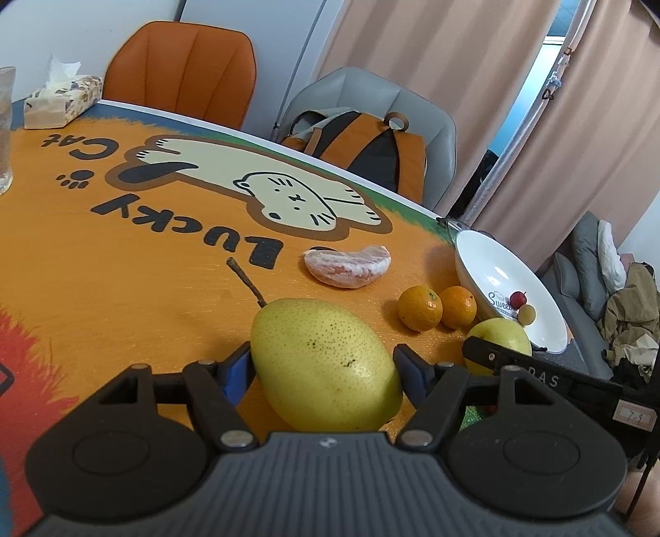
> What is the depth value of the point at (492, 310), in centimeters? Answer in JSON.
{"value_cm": 26.5}
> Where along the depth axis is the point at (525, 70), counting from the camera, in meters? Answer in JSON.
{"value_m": 1.027}
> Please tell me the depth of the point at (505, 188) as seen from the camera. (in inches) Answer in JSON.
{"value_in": 56.2}
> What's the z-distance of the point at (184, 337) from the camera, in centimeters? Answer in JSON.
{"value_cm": 17.4}
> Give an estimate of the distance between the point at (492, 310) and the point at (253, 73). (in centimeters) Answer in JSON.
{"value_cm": 89.2}
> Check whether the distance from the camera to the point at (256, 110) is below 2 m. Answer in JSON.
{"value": true}
